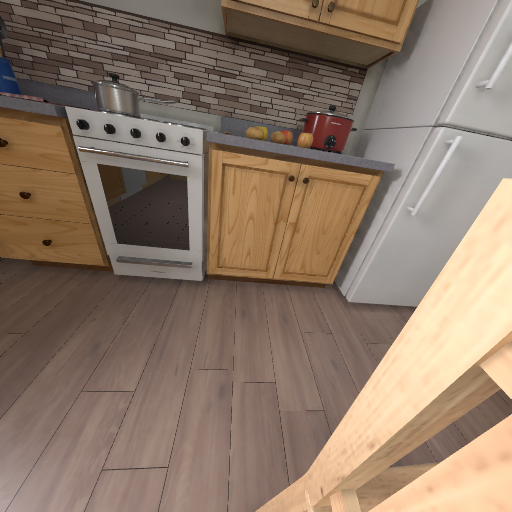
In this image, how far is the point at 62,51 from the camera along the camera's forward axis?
1.113 m

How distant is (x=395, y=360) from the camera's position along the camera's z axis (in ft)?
0.437

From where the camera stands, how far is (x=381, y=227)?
1.126 m

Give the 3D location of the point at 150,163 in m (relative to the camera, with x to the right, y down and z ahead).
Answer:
(-0.494, -0.433, 0.905)

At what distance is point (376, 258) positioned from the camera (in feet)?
3.813

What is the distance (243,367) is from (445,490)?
91.2 centimetres

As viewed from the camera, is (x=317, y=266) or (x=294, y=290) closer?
(x=317, y=266)

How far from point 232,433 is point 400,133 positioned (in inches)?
63.00

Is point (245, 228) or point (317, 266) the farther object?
point (317, 266)

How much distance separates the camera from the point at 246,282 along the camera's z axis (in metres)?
1.436

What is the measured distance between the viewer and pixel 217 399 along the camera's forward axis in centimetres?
78.1

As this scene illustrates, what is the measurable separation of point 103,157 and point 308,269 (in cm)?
125.2

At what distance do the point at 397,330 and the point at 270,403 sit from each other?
3.204 feet

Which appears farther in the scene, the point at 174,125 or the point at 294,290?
the point at 294,290

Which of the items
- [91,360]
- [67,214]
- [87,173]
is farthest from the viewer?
[67,214]

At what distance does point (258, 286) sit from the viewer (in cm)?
141.7

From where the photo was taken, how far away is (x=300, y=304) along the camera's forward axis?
52.02 inches

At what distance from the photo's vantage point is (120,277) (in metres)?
1.286

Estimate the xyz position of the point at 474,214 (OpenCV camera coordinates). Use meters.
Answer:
(1.183, -0.225, 1.046)

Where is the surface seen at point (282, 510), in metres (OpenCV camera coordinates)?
(0.051, 0.493, 0.374)

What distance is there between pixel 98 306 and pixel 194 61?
1.544 metres

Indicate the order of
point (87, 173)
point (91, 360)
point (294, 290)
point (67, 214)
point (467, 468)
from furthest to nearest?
point (294, 290)
point (67, 214)
point (87, 173)
point (91, 360)
point (467, 468)

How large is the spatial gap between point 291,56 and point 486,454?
1709mm
